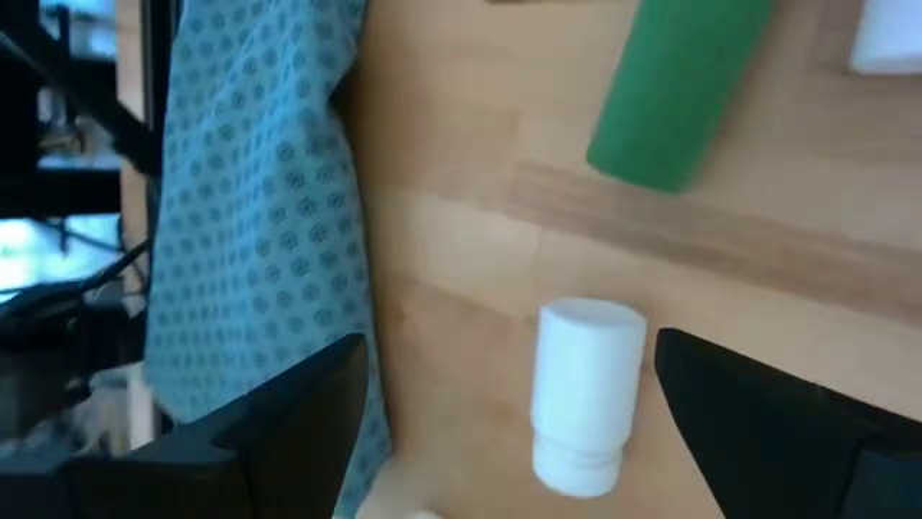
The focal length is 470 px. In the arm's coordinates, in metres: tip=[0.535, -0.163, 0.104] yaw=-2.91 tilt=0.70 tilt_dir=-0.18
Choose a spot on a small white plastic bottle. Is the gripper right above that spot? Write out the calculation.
Small white plastic bottle: pixel (585, 389)
Spot straight below the gripper: (637, 296)
Error right in the image ≈ -0.006 m
Error up in the image ≈ -0.028 m
Image right, in the arm's axes = (cos(yaw), sin(yaw)) = (cos(-2.91), sin(-2.91)) = (-0.973, -0.230)
Image up, in the arm's axes = (-sin(yaw), cos(yaw)) = (0.230, -0.973)
Move = error right × image right + error up × image up = -0.006 × (-0.973, -0.230) + (-0.028) × (0.230, -0.973) = (-0.001, 0.029) m
Goal = tip + move = (0.535, -0.163) + (-0.001, 0.029) = (0.534, -0.134) m
Distance to move = √((-0.001)² + 0.029²) = 0.029 m
Lined up (within 0.02 m)? 0.029 ≥ 0.02, so no
